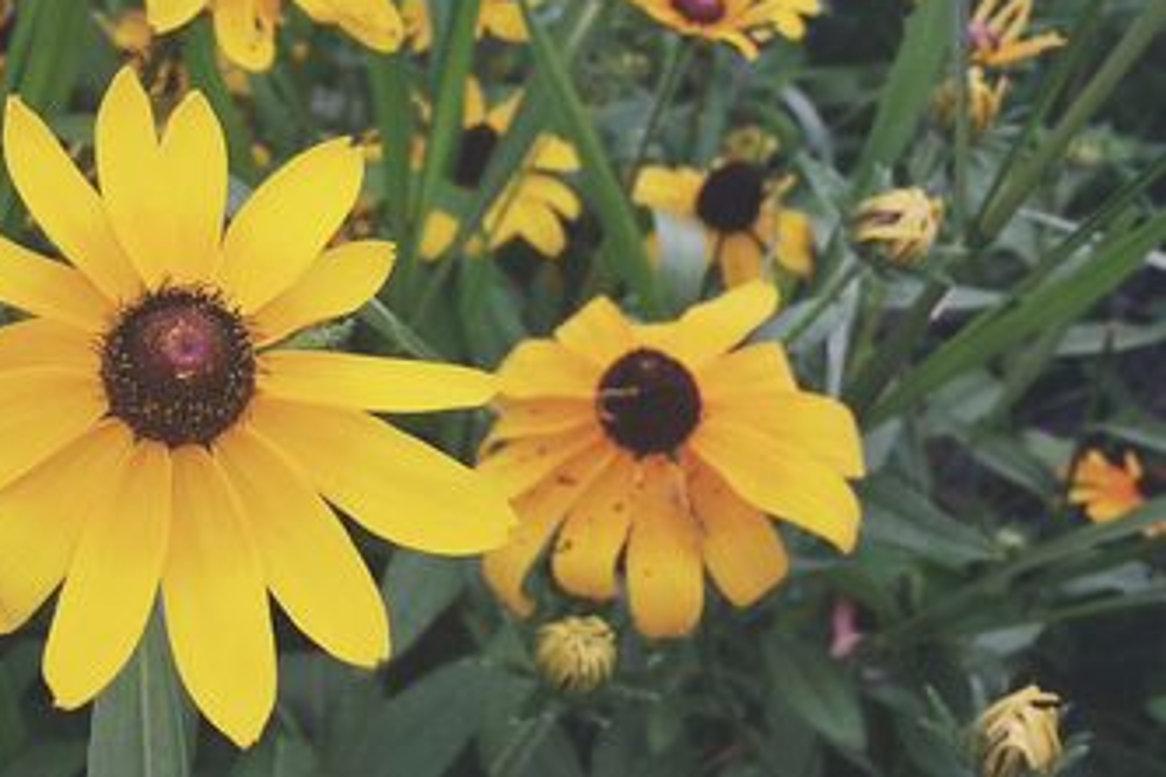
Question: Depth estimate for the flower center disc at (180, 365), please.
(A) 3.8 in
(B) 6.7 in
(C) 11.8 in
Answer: C

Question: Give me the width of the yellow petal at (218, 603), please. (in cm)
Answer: 1.1 cm

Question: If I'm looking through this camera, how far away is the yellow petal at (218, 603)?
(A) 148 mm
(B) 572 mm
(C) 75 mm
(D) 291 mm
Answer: D

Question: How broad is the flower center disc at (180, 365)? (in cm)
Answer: 1.7 cm

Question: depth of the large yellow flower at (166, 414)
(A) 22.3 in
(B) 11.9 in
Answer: B

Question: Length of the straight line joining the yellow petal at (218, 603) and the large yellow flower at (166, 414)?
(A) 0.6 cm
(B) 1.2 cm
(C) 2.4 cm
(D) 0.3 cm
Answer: C

